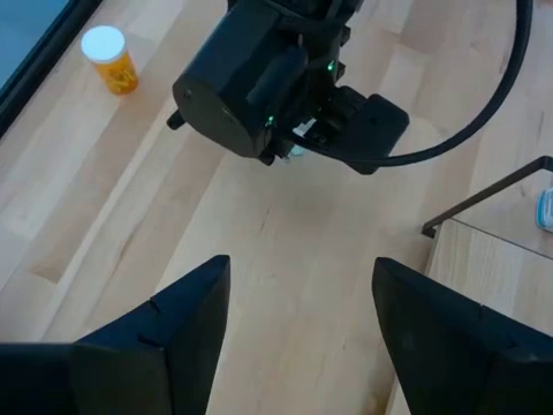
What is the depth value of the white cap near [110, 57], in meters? 0.39 m
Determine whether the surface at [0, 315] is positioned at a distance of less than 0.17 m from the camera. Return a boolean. false
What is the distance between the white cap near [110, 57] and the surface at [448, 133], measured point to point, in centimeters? 41 cm
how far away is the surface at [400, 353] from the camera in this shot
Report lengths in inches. 3 in
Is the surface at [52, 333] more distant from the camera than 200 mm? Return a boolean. true
